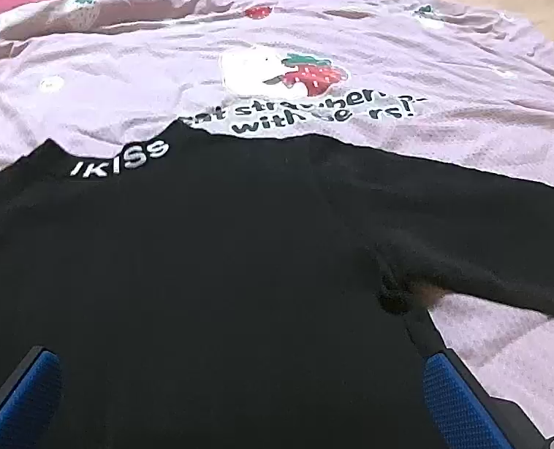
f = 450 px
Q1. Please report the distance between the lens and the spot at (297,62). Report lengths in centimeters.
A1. 52.5 cm

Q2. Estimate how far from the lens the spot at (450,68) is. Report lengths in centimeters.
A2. 49.7 cm

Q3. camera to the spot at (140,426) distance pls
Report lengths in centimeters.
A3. 19.7 cm

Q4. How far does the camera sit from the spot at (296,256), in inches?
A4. 11.2 in

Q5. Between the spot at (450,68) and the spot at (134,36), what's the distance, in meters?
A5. 0.448 m

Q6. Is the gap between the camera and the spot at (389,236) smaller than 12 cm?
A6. No

